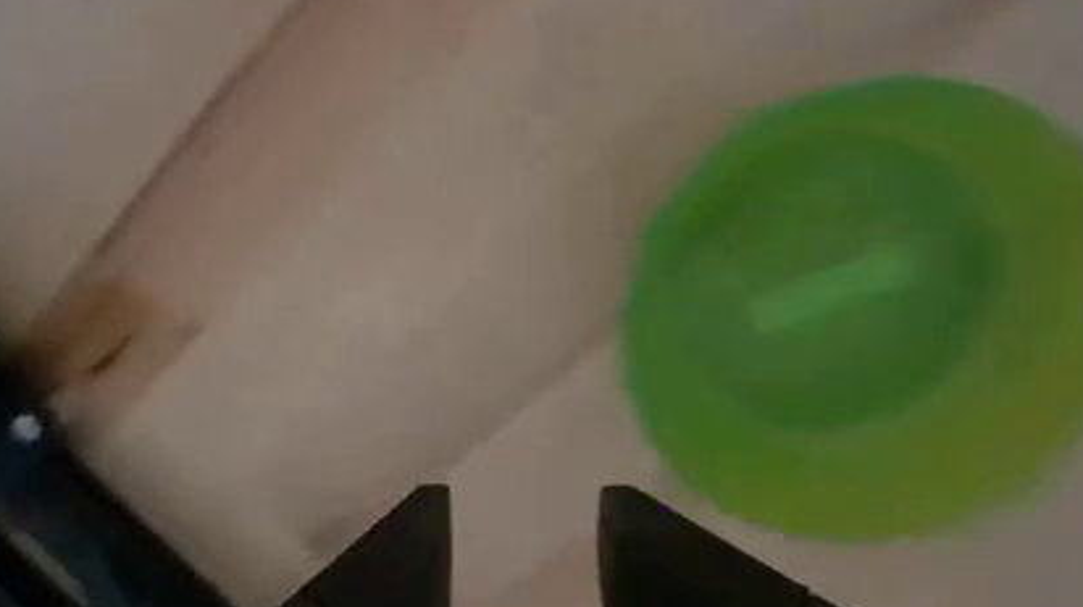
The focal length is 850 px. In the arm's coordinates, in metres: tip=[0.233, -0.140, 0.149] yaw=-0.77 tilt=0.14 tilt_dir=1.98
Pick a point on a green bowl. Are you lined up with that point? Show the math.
Green bowl: pixel (876, 324)
Going straight down, the gripper lands at: (556, 288)
Offset right in the picture ≈ 0.098 m
Offset up in the picture ≈ -0.009 m
Picture right, in the arm's axes = (cos(yaw), sin(yaw)) = (cos(-0.77), sin(-0.77)) = (0.718, -0.696)
Picture up, in the arm's axes = (-sin(yaw), cos(yaw)) = (0.696, 0.718)
Move = offset right × picture right + offset up × picture up = 0.098 × (0.718, -0.696) + (-0.009) × (0.696, 0.718) = (0.064, -0.075) m
New position = tip + move = (0.233, -0.140) + (0.064, -0.075) = (0.297, -0.215) m
Distance to move = √(0.064² + (-0.075)²) = 0.099 m
Lined up (within 0.02 m)? 0.099 ≥ 0.02, so no
